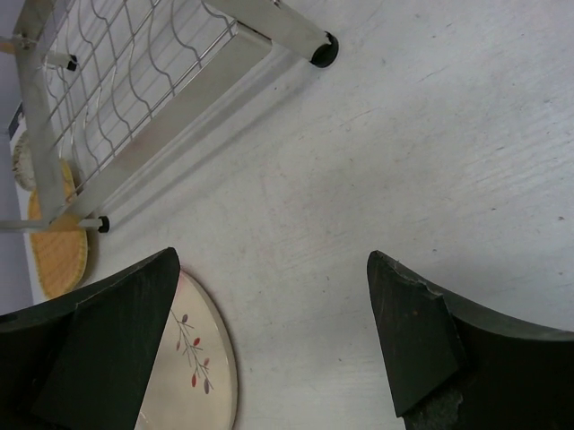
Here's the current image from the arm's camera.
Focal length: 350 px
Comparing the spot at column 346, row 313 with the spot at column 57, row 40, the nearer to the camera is the spot at column 346, row 313.
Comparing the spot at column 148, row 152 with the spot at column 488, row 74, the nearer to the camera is the spot at column 488, row 74.
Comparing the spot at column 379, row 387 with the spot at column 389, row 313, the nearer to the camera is the spot at column 389, row 313.
